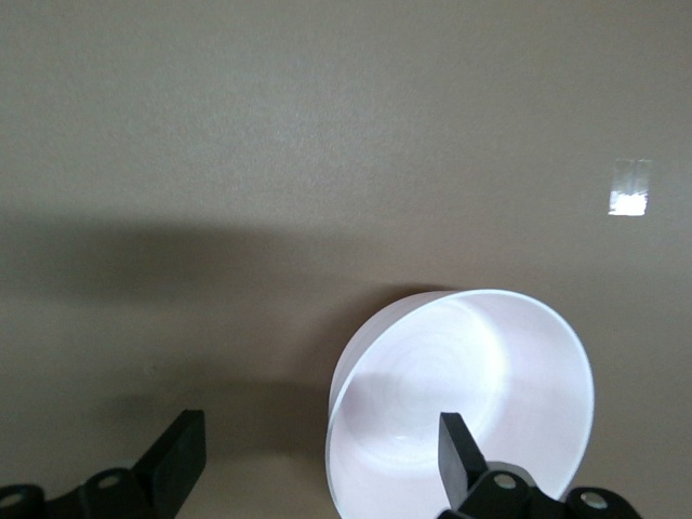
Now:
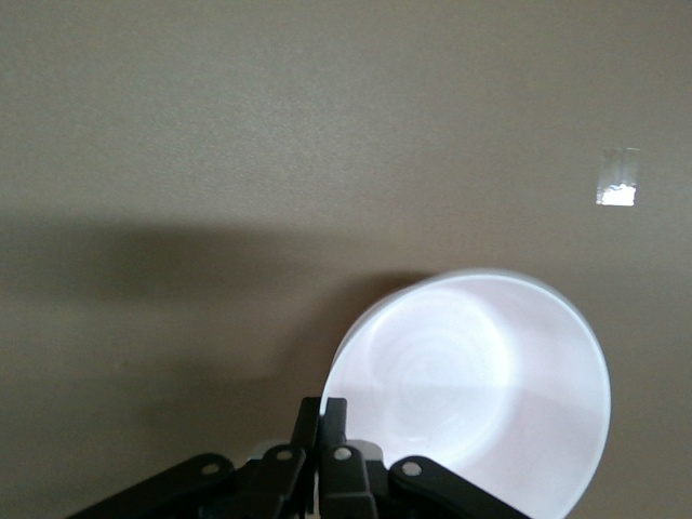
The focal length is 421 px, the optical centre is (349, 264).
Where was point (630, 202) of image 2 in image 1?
[642, 212]
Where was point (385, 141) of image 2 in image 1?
[407, 151]
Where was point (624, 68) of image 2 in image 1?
[637, 82]
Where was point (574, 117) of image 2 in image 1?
[589, 129]
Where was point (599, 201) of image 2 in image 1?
[611, 211]
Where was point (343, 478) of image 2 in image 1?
on the gripper
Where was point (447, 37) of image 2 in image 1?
[468, 51]
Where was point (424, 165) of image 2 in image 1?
[444, 176]
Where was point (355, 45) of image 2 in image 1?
[380, 59]
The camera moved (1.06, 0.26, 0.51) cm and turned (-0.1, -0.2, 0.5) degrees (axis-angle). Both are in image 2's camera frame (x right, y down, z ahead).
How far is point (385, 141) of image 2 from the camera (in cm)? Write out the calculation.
Same point in image 1: (407, 151)
Lens distortion: small
Corrected for the turn = (407, 151) rotated by (0.1, 0.2, -0.5) degrees = (408, 150)
Shift in x = 408 - 385 = 23 px
Pixels from centre = 408 - 349 = 59 px
Depth = (focal length * move right - pixels from centre * move ahead) / shift = (421 * 1.06 - 59 * 0.51) / 23 = (446.26 - 30.09) / 23 = 416.17 / 23 = 18.1 cm
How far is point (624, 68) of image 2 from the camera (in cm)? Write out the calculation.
Same point in image 1: (637, 82)
Lens distortion: small
Corrected for the turn = (637, 82) rotated by (0.1, 0.2, -0.5) degrees = (638, 78)
Shift in x = 638 - 624 = 14 px
Pixels from centre = 638 - 349 = 289 px
Depth = (focal length * move right - pixels from centre * move ahead) / shift = (421 * 1.06 - 289 * 0.51) / 14 = (446.26 - 147.39) / 14 = 298.87 / 14 = 21.3 cm
